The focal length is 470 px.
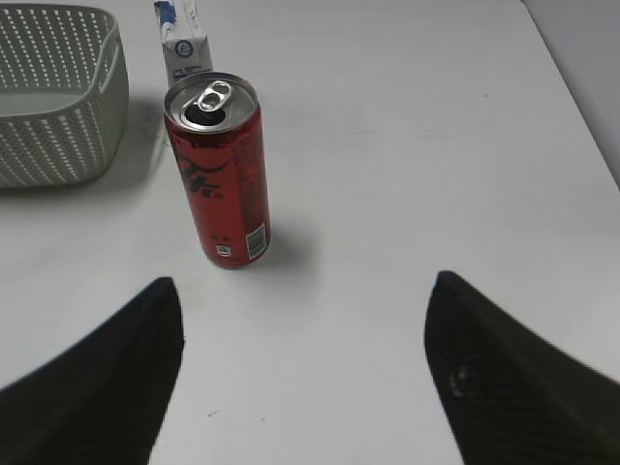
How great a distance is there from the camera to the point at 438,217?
397 millimetres

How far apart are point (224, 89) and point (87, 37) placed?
0.253 meters

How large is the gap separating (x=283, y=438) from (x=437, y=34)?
18.78 inches

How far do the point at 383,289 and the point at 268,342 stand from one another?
0.093 metres

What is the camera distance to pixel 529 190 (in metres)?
0.417

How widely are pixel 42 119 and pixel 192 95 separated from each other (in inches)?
5.21

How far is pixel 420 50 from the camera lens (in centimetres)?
54.7

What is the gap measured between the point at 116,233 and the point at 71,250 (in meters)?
0.035

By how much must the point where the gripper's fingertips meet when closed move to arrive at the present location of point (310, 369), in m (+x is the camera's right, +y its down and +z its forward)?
(0.000, 0.078, 0.196)

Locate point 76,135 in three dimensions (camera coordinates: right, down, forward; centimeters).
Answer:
(-17.5, -5.9, 35.6)

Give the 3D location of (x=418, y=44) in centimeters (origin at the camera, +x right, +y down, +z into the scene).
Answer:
(12.3, -19.8, 55.5)

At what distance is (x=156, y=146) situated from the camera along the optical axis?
0.448 metres

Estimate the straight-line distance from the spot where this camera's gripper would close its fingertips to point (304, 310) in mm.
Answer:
227

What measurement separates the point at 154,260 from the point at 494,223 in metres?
0.275

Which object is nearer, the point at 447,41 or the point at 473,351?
the point at 473,351

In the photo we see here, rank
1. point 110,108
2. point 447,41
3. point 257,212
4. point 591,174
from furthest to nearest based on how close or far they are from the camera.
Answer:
point 447,41, point 591,174, point 110,108, point 257,212

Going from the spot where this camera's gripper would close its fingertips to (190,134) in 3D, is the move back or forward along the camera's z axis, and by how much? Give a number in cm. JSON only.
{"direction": "forward", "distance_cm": 13.9}

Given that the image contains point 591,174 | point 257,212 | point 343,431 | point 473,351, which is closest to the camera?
point 473,351

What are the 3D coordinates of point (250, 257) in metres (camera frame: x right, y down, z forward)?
(-0.047, 0.032, 0.359)

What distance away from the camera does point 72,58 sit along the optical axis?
0.466m

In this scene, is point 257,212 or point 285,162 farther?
point 285,162

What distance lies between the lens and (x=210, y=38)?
0.562 metres

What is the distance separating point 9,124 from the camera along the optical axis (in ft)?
1.083

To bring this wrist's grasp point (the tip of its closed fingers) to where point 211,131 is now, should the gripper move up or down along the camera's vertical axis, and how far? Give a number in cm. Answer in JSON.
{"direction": "up", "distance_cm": 7.1}

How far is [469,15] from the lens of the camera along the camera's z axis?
0.595 m

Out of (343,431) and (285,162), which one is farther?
(285,162)

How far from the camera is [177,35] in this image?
37.9cm
